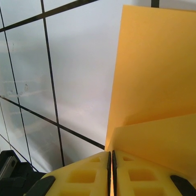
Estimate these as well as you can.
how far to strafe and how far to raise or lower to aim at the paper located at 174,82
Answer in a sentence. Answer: Shift it 26mm right and 49mm up.
